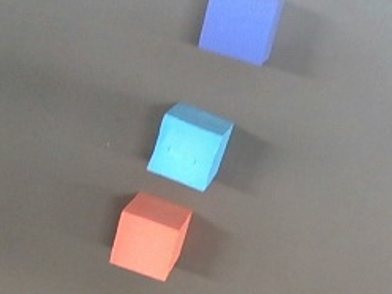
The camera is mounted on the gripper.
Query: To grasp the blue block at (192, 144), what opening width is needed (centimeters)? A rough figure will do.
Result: 7 centimeters.
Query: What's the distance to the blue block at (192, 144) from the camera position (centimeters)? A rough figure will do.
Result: 59 centimeters.
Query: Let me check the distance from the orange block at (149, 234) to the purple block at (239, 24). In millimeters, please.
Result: 229 millimeters.
